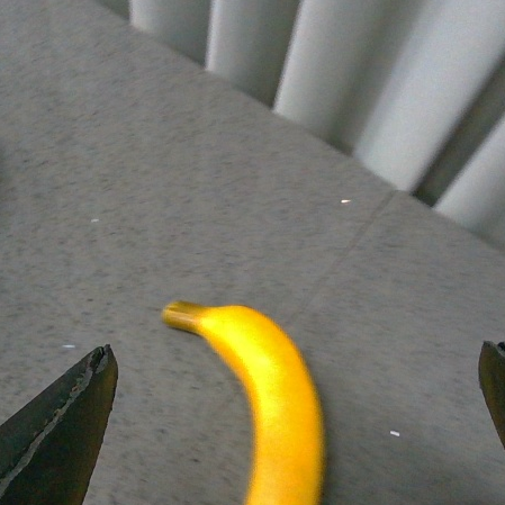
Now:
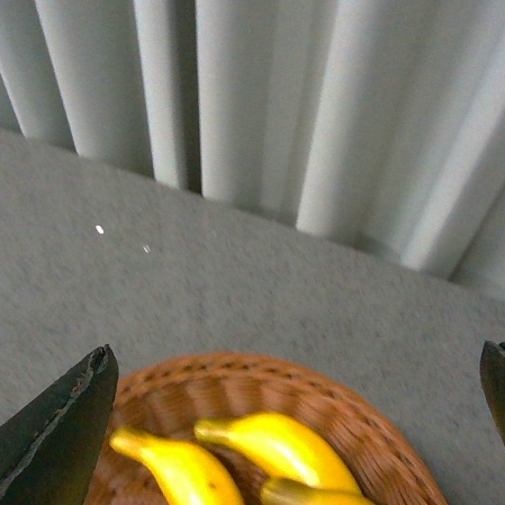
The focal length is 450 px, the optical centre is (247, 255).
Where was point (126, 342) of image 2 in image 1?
[371, 418]
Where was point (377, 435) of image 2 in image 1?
out of view
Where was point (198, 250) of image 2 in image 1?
[443, 293]
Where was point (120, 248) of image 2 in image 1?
[344, 267]
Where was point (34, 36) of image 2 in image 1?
out of view
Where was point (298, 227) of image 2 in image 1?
out of view
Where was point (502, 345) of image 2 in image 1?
on the gripper
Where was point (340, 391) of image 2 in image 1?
out of view
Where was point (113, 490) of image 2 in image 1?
out of view
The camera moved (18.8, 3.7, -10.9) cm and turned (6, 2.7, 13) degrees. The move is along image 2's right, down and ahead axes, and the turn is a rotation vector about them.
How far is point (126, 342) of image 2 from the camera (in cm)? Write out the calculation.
In image 1: (371, 418)
Lens distortion: small
Corrected for the turn = (371, 418) rotated by (-6, -2.7, -13) degrees = (393, 439)
Disparity in x = 393 - 126 = 267 px
Pixels from centre = 393 - 247 = 146 px
Depth = (focal length · move right - pixels from centre · move ahead) / disparity = (450 · 18.8 - 146 · (-10.9)) / 267 = (8460 - (-1591.4)) / 267 = 10051.4 / 267 = 37.6 cm
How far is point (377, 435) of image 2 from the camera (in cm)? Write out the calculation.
In image 1: out of view, so can't triangulate
Depth ≈ 26.4 cm
